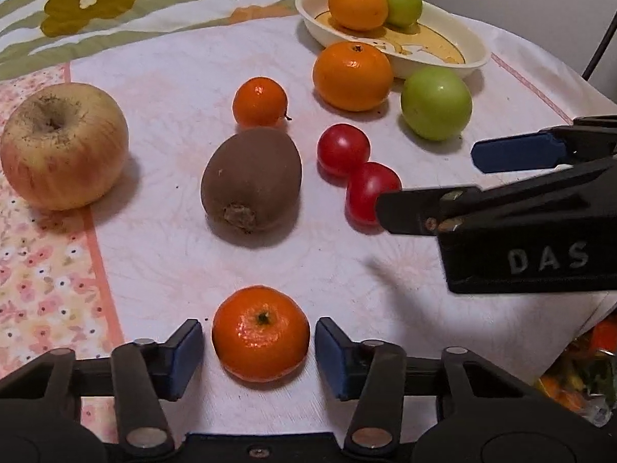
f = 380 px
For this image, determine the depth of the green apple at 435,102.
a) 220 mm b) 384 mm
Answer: a
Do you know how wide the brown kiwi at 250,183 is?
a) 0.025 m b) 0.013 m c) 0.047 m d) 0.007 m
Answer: c
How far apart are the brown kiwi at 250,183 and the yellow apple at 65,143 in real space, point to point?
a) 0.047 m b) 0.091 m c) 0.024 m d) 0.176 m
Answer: b
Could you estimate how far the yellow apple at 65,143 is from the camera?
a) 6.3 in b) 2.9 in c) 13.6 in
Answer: a
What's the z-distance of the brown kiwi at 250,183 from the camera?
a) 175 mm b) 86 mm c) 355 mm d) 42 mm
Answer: a
